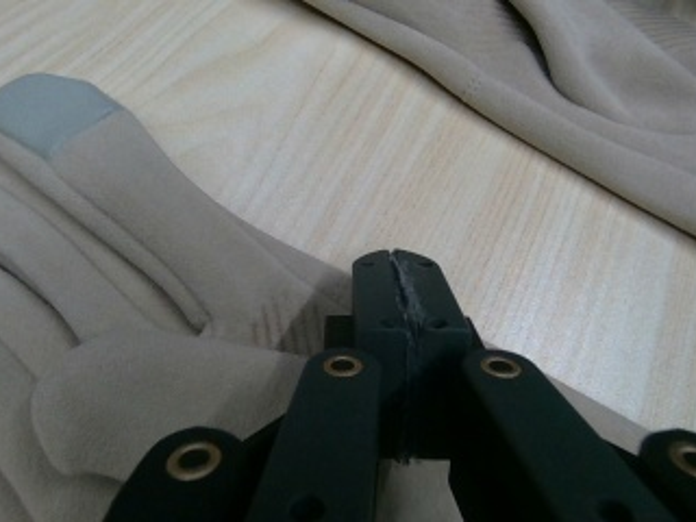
1. Please determine how far apart the spot at x=636, y=81 and the spot at x=70, y=27 are.
A) 37 centimetres B) 18 centimetres C) 75 centimetres D) 154 centimetres
B) 18 centimetres
2. Please determine how far apart the spot at x=418, y=412 and the spot at x=299, y=496 are.
A) 6 centimetres B) 10 centimetres C) 2 centimetres D) 4 centimetres
D) 4 centimetres
3. Please determine how far apart the spot at x=679, y=212 and the spot at x=429, y=483 are.
A) 11 centimetres B) 20 centimetres
A) 11 centimetres
4. i need the depth for the spot at x=636, y=81
A) 15 centimetres B) 39 centimetres C) 10 centimetres D) 24 centimetres
A) 15 centimetres
5. Please report how much more distance separates the camera from the spot at x=418, y=412 than from the spot at x=299, y=496.
A) 1 centimetre B) 3 centimetres
B) 3 centimetres
